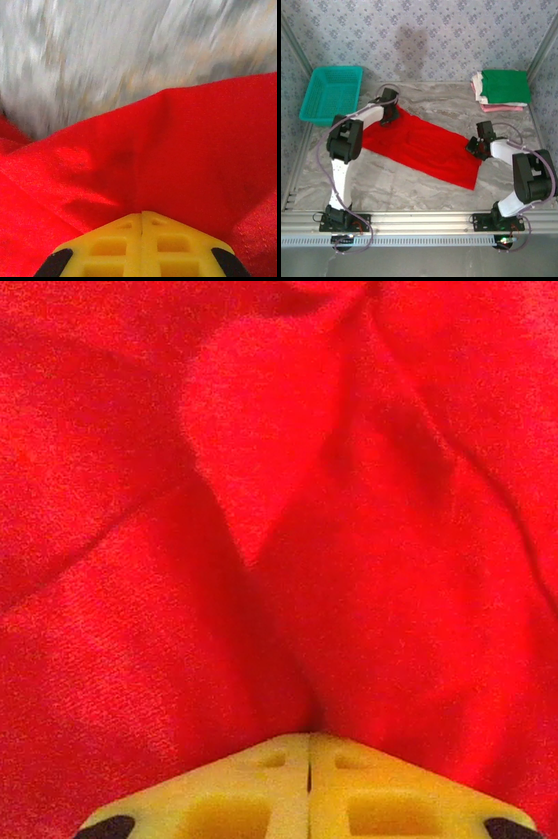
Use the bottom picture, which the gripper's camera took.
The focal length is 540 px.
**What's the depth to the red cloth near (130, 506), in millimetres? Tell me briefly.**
From where the picture was taken, the red cloth near (130, 506) is about 95 millimetres away.

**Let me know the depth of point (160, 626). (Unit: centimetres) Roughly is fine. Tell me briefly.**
From the viewpoint of this photo, point (160, 626) is 9 centimetres away.

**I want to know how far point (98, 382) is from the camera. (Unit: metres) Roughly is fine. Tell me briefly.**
The distance from the camera to point (98, 382) is 0.10 metres.

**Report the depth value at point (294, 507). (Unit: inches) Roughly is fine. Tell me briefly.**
Looking through the camera, point (294, 507) is about 4 inches away.

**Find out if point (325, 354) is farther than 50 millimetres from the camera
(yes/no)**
yes

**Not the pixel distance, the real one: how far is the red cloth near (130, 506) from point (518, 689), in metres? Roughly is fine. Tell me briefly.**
Point (518, 689) lies at a distance from the red cloth near (130, 506) of about 0.08 metres.

